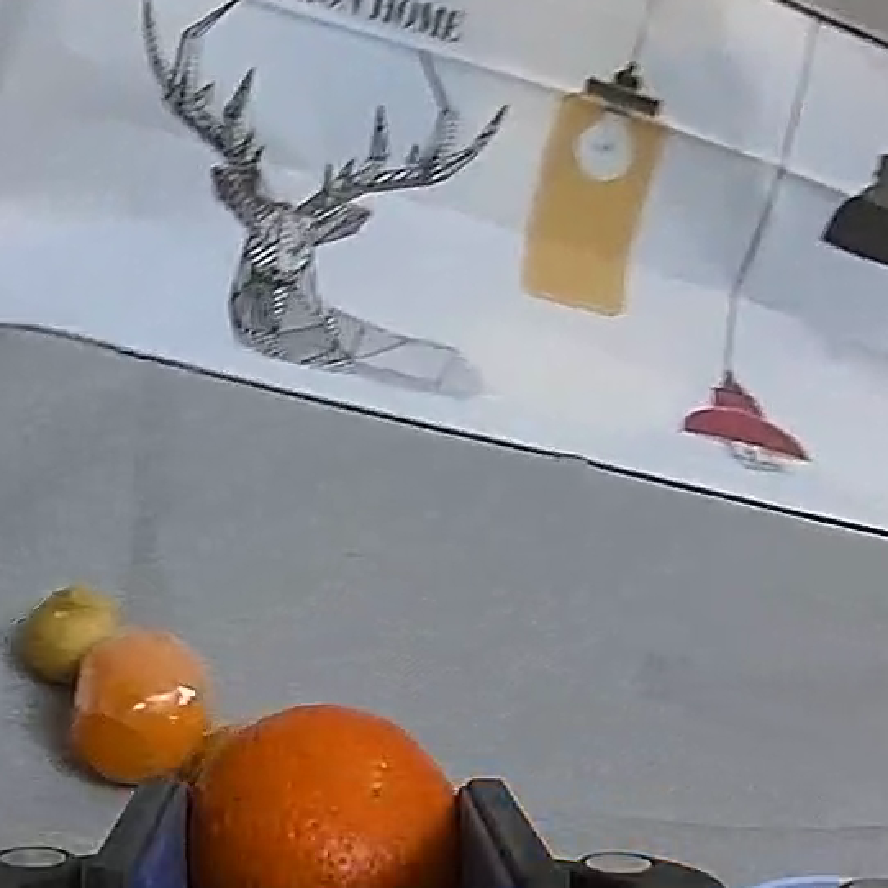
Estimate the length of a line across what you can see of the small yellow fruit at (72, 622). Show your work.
Real size ≈ 2.9 cm
Edge pixels: (29, 672), (99, 592)
Size in the image = √((99 - 29)² + (672 - 592)²) = 106 px
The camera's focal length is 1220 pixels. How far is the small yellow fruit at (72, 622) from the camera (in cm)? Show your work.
Depth = focal length × real size / size in the image = 1220 × 2.9 / 106 = 33.4 cm
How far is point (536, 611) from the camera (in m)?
0.44
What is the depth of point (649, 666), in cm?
43.1
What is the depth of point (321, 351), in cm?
55.2
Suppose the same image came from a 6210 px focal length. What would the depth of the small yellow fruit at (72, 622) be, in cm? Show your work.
Depth = focal length × real size / size in the image = 6210 × 2.9 / 106 = 169.9 cm
